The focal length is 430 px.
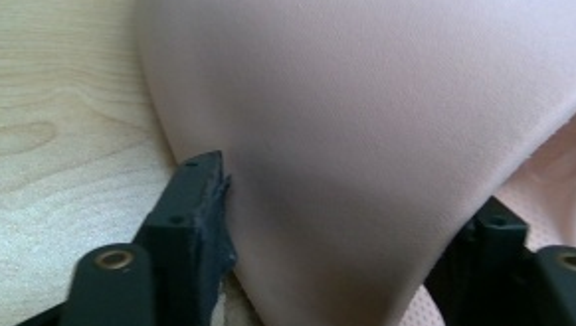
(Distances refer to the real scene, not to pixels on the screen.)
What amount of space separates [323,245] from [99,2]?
0.108 m

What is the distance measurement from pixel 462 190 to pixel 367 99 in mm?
22

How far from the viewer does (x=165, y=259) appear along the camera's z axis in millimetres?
70

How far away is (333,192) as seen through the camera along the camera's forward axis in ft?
0.258

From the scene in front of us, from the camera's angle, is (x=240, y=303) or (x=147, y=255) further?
(x=240, y=303)

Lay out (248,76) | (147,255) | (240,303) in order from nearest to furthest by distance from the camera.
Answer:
1. (147,255)
2. (248,76)
3. (240,303)

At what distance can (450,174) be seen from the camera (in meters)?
0.069

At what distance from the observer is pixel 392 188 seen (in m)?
0.073

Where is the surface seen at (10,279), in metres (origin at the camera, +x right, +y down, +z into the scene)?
(-0.067, 0.028, 0.100)

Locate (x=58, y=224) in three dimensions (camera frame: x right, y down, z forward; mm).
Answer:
(-60, 16, 108)

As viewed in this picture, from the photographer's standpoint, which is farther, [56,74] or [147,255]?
[56,74]

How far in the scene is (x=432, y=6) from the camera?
7.9 centimetres

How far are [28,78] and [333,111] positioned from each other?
9.1 cm

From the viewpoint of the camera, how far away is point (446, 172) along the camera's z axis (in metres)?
0.069

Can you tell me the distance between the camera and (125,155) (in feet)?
0.398

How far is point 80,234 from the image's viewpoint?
0.359 feet

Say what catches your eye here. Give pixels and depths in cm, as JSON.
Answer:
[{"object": "strap", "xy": [406, 133], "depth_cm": 7.4}]
